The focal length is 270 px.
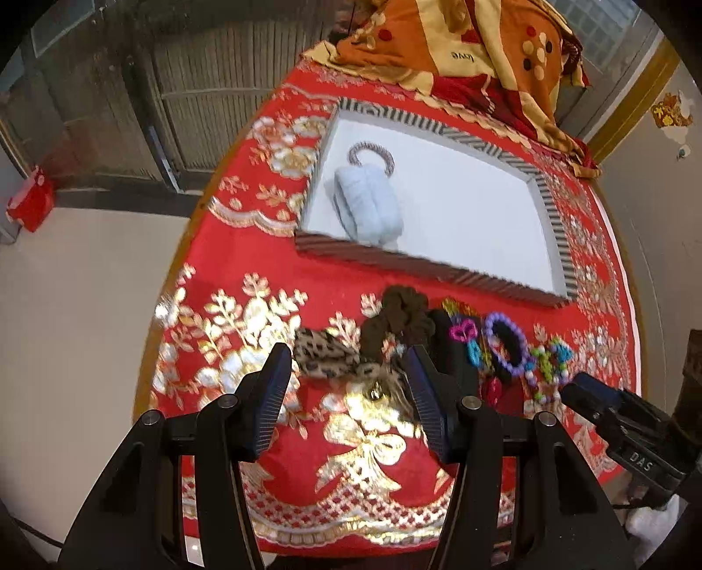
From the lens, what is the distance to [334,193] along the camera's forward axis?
0.25 metres

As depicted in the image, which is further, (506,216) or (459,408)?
(506,216)

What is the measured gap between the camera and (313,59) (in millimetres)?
395

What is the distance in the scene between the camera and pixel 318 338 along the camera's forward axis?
0.20 metres

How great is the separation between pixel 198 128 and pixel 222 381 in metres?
1.08

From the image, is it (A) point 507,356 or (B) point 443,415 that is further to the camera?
(A) point 507,356

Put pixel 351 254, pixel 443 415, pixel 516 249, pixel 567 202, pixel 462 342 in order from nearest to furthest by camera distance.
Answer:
pixel 443 415 → pixel 462 342 → pixel 351 254 → pixel 516 249 → pixel 567 202

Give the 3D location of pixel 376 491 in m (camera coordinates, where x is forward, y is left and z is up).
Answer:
(0.174, -0.024, -0.168)

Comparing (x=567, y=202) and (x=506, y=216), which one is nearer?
(x=506, y=216)

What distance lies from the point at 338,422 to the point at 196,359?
12.4 centimetres

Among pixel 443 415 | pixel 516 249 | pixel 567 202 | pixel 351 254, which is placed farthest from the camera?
pixel 567 202

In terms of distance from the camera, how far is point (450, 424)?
0.231ft

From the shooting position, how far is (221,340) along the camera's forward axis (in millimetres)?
201

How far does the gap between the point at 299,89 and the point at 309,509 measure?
52.6cm

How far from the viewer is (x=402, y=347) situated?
0.695 ft

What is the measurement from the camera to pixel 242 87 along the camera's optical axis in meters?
0.68

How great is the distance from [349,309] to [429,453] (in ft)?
0.48

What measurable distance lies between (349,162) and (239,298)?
7.73 inches

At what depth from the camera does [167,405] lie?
16.8 centimetres

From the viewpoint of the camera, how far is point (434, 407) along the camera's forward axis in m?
0.08

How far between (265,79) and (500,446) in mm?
973

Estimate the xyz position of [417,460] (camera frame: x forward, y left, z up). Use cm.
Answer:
(18.9, -5.9, -14.7)

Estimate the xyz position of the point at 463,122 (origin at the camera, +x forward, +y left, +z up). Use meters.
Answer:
(0.393, -0.211, 0.299)
